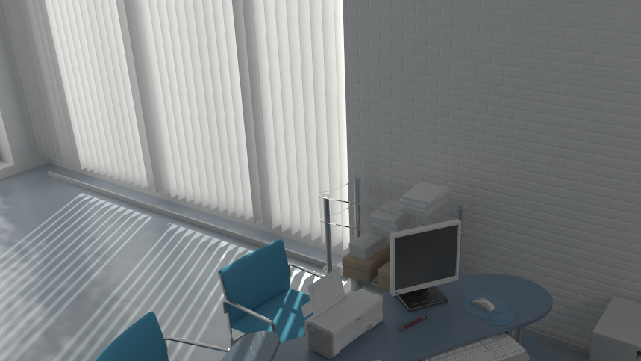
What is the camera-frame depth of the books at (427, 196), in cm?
407.4
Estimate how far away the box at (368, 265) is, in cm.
450.8
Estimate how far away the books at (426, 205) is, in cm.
409.1
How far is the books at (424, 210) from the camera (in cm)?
409.8
